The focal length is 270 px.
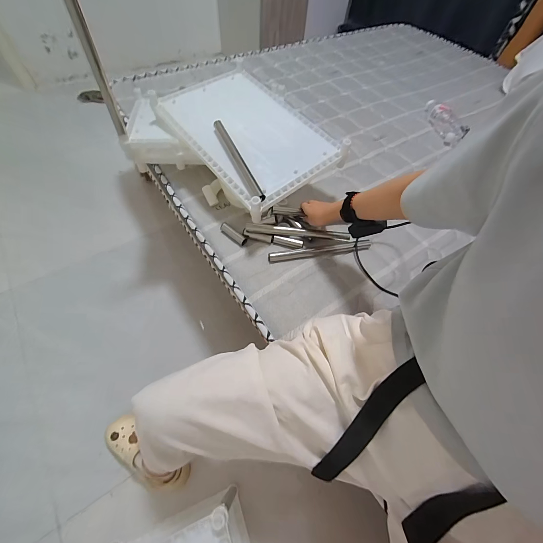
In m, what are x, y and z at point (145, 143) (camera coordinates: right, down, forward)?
(-0.309, -0.314, 0.663)

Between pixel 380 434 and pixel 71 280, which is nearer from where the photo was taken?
pixel 380 434

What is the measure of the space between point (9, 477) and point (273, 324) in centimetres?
83.7

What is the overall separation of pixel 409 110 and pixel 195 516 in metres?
1.509

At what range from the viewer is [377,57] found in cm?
140.1

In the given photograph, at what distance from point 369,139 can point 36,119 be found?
160.4 cm

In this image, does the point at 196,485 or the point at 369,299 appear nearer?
the point at 369,299

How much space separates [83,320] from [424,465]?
3.427 ft

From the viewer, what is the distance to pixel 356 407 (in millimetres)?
384

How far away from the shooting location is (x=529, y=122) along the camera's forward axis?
0.160 meters

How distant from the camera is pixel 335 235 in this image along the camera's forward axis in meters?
0.662

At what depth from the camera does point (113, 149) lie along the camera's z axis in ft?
4.851

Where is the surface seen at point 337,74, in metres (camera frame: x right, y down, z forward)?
(0.302, -0.898, 1.232)

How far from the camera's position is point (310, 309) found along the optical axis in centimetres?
58.2

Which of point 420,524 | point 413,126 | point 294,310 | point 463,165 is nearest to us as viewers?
point 463,165

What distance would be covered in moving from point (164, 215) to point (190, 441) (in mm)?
1000

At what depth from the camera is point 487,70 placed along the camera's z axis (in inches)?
53.11

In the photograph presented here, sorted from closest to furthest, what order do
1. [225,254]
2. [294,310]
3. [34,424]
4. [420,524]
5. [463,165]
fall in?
[463,165] < [420,524] < [294,310] < [225,254] < [34,424]

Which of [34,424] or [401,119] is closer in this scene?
[34,424]

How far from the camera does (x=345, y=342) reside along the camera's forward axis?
414 mm

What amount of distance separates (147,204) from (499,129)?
131.1cm

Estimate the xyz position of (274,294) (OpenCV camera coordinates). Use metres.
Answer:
(0.006, 0.051, 0.595)

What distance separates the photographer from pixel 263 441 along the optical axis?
40.4 cm
